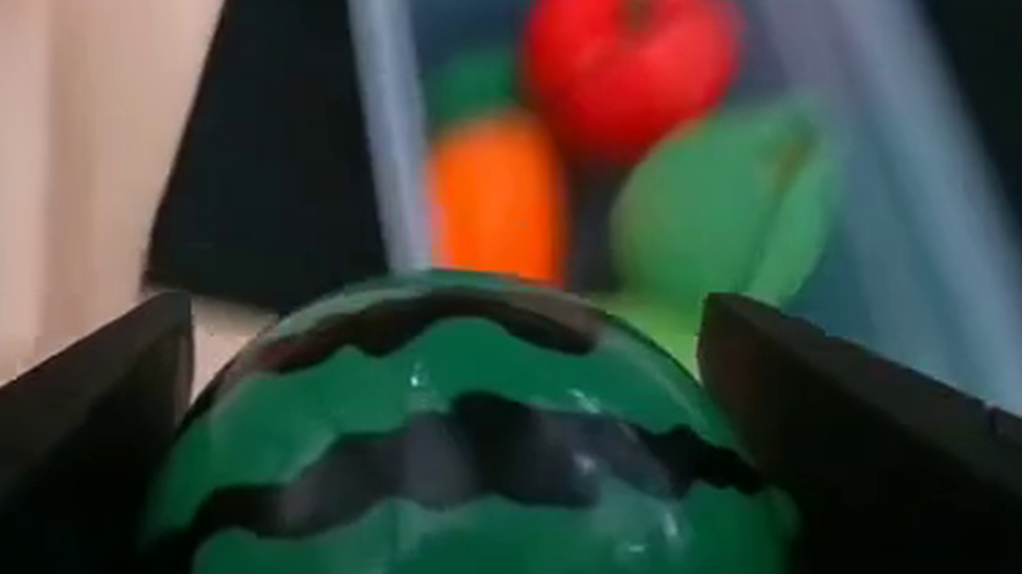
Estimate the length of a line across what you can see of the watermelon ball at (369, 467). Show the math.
Physical size ≈ 5.2 cm
Edge pixels: (162, 467), (755, 467)
Size in the image = 755 − 162 = 593 px
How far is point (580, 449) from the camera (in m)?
0.07
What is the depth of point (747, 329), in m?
0.10
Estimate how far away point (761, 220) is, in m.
0.20
